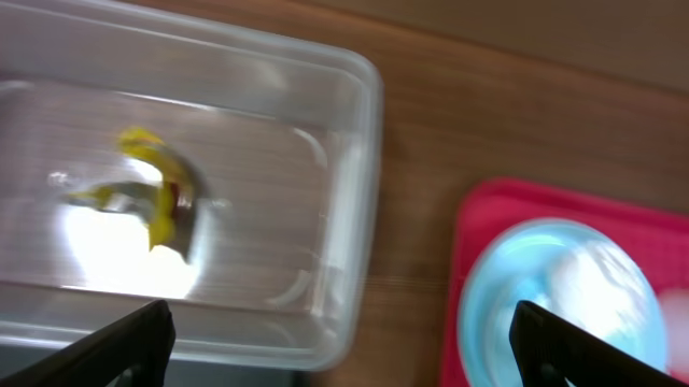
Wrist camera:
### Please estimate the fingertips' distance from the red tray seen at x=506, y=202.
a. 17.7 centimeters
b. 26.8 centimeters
b

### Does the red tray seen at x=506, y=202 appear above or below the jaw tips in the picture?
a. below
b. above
b

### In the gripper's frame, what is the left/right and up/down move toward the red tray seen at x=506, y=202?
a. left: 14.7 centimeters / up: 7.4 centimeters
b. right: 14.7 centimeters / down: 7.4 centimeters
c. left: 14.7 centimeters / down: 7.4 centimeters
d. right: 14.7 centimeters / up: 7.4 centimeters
b

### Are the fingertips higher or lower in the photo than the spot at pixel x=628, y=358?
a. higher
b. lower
a

